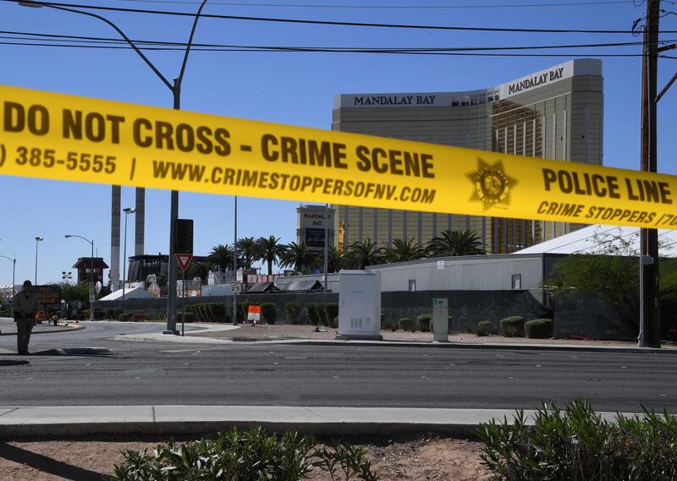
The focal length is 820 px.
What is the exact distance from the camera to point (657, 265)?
28031 mm

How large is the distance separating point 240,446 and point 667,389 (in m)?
9.84

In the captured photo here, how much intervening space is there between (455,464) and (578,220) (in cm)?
263

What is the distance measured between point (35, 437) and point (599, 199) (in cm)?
581

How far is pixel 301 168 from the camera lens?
664 cm

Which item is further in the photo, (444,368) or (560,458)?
(444,368)

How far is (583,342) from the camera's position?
30719 mm

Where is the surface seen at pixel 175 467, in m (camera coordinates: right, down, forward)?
(-1.04, 1.46, 5.24)

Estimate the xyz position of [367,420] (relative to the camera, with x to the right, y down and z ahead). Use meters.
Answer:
(0.29, 1.81, 8.20)

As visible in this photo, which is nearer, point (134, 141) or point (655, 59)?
point (134, 141)

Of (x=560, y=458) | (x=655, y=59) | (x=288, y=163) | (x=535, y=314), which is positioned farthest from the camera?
(x=535, y=314)

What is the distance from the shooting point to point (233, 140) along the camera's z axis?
6414 mm

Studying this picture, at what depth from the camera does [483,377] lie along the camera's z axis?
46.9ft

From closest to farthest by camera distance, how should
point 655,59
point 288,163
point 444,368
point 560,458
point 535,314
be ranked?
point 560,458 → point 288,163 → point 444,368 → point 655,59 → point 535,314

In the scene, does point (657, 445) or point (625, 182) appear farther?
point (625, 182)

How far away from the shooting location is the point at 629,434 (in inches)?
228

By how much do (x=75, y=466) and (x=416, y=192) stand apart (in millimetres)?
3693

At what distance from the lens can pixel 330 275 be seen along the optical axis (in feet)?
204

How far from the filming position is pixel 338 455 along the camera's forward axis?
600cm

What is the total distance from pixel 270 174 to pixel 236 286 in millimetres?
39675

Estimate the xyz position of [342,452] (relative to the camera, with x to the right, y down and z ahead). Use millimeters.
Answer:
(28, 1577, 6082)

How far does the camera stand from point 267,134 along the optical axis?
257 inches

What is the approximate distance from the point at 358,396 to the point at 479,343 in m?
17.0
